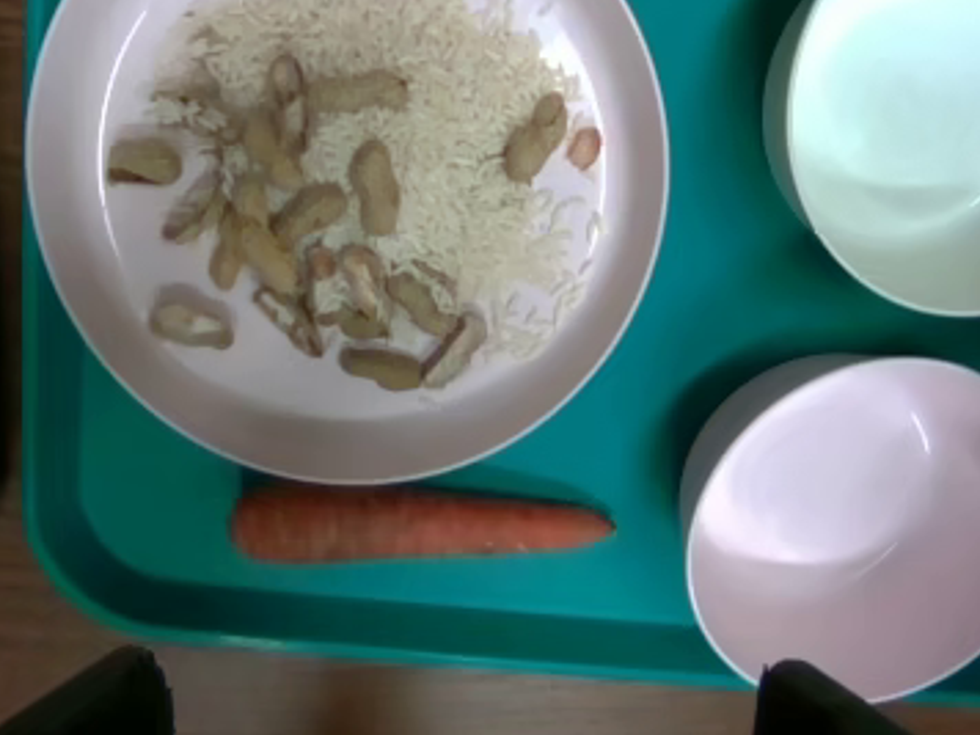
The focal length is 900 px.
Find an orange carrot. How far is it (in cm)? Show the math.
Pixel: (301, 524)
Edges: (232, 524), (612, 524)
Span in the image = 612 − 232 = 380 px
Actual span ≈ 12.9 cm
Distance from the camera = focal length × actual span / span in the image = 900 × 12.9 / 380 = 30.6 cm
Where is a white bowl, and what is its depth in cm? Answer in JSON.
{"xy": [863, 469], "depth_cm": 31.7}
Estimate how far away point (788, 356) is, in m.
0.31
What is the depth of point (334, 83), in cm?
25.1
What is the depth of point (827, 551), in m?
0.33
